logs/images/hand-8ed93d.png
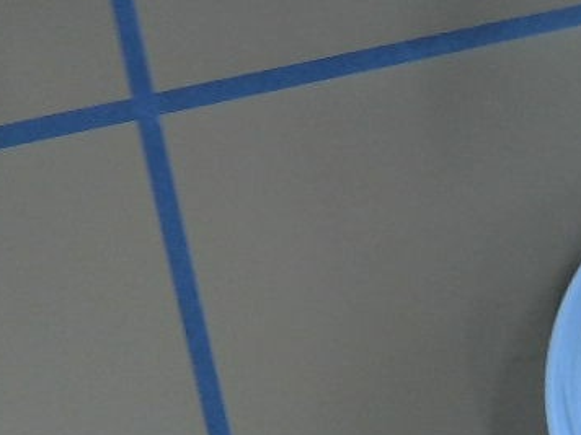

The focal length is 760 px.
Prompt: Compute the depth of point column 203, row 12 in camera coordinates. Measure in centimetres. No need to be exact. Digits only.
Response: 34

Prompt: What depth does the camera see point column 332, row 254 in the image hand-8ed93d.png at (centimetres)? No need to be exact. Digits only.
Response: 34

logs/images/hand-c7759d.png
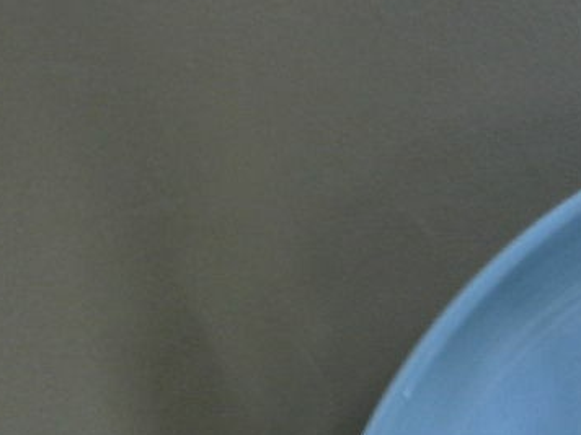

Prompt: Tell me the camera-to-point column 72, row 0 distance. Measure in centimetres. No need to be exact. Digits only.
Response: 15

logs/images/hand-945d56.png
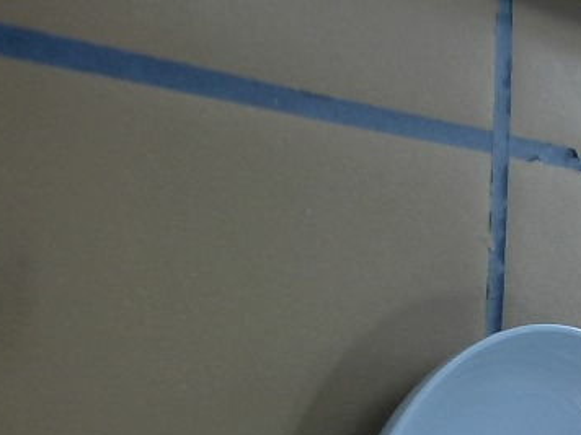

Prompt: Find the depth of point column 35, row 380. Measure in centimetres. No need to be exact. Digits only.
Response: 23

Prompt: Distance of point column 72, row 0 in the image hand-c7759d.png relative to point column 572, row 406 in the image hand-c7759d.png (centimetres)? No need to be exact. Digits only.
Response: 13

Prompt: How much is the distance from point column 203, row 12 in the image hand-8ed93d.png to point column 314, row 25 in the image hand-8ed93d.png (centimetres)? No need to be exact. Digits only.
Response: 5

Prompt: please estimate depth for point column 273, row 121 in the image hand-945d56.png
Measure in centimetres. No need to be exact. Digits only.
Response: 28

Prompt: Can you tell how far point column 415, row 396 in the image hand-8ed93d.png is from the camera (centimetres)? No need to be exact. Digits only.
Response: 34

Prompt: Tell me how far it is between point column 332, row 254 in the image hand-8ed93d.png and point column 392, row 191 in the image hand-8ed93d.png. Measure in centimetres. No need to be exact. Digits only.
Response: 4

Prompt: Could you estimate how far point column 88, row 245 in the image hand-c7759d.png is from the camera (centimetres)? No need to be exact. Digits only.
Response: 15

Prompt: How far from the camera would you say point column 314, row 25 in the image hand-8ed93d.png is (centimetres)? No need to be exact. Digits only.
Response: 34

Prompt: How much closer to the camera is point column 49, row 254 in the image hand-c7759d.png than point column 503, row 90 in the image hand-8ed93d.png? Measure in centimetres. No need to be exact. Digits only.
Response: 20

